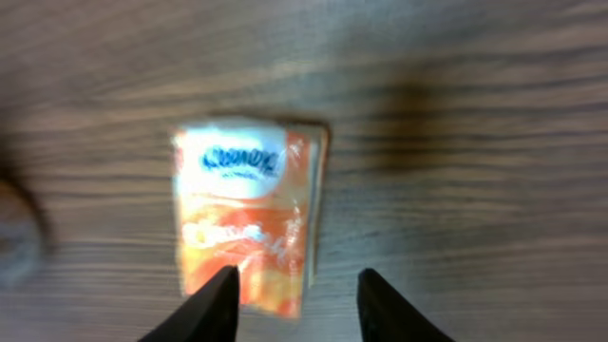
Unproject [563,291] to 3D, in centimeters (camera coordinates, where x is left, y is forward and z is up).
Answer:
(-10.6, 12.3, -4.9)

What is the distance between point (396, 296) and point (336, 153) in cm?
6.3

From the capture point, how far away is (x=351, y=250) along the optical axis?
0.446 ft

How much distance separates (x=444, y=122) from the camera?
11.1cm

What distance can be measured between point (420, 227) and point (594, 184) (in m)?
0.061

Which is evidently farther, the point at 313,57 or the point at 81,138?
the point at 81,138

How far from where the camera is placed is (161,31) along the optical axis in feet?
0.396

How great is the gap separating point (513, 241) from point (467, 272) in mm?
22

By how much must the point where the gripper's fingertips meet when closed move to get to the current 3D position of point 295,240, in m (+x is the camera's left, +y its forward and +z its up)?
(0.002, 0.023, 0.008)

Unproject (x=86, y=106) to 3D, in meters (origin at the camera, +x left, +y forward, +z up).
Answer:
(0.097, 0.139, 0.029)

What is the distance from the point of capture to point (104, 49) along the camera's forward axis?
128 millimetres

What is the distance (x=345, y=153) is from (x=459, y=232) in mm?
56

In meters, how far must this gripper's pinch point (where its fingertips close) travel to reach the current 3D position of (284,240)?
0.024

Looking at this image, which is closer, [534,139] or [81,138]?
[534,139]

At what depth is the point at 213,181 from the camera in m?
0.111

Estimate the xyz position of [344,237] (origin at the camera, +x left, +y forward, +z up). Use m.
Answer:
(-0.019, 0.135, -0.030)

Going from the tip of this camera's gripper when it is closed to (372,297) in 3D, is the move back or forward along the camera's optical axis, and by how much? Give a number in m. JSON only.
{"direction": "back", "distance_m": 0.020}

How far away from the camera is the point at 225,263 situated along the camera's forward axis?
0.122 m

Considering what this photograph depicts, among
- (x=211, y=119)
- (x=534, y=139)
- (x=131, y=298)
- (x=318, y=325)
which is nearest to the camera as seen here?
(x=534, y=139)

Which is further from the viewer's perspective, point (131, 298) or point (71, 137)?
point (131, 298)

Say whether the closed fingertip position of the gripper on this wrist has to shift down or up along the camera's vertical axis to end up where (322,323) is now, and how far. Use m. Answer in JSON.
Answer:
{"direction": "down", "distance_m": 0.041}

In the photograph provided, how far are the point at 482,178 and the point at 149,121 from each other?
13.8 cm

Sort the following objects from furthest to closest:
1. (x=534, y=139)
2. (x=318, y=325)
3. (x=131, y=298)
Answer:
1. (x=131, y=298)
2. (x=318, y=325)
3. (x=534, y=139)

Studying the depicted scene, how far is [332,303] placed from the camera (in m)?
0.147

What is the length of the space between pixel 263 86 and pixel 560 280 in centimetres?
14.1

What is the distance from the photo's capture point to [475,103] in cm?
10.7

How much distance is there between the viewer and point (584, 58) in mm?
97
